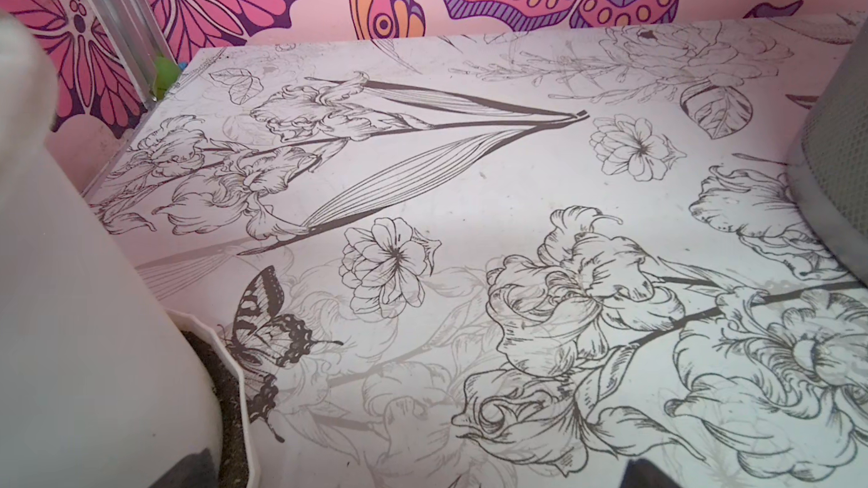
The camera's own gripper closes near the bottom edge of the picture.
- Quick one: fingertip distance to the white flowerpot @ (27, 389)?
Options: 16 cm | 8 cm
- 8 cm
